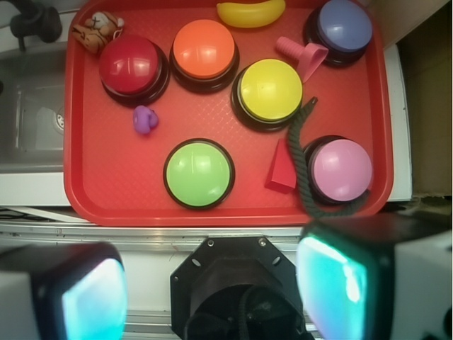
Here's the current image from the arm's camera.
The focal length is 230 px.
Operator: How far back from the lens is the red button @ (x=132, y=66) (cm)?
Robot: 25.4
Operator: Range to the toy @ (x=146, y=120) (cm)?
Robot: 26.5
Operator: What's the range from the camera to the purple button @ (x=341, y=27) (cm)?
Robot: 27.3
